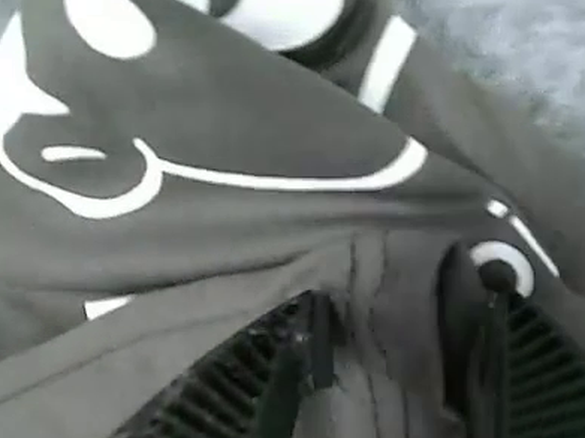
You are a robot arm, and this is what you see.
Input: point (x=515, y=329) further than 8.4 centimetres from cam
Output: yes
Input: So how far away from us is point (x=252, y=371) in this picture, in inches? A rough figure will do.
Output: 4 inches
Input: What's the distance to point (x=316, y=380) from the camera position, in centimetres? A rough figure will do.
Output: 12 centimetres
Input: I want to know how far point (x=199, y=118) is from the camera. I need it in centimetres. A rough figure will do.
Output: 12 centimetres
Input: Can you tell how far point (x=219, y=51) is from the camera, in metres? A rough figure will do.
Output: 0.11 metres
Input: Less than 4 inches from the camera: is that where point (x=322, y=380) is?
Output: no
